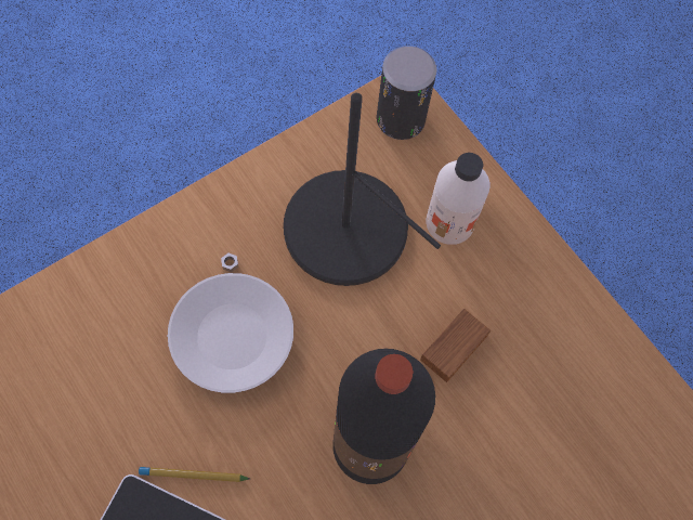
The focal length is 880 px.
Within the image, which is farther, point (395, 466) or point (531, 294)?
point (531, 294)

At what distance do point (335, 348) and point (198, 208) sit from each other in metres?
0.25

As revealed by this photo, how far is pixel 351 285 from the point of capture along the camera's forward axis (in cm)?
107.7

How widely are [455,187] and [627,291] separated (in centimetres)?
91.4

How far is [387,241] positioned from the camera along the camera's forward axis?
42.94 inches

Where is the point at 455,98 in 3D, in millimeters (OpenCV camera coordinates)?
(242, -360, 1949)

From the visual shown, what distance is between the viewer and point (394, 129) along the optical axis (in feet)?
3.74

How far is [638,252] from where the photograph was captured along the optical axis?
5.962ft

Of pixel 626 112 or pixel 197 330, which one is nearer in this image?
pixel 197 330

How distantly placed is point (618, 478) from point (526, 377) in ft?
0.50

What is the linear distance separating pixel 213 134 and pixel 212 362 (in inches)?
37.43

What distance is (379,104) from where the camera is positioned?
112.7cm

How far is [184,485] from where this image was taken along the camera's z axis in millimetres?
980

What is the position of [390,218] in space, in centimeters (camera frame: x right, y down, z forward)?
(5.5, -5.2, 110.3)

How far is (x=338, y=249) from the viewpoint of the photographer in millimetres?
1084

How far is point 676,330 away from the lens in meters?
1.75

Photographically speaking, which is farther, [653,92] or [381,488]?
[653,92]
